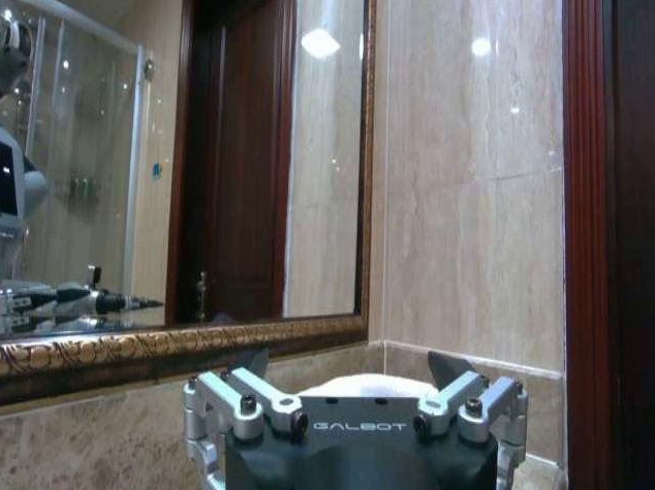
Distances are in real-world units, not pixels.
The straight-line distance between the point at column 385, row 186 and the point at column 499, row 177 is 10.6 inches.
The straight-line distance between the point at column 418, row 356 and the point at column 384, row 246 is 8.7 inches.
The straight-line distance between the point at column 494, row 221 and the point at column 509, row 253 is 2.3 inches.
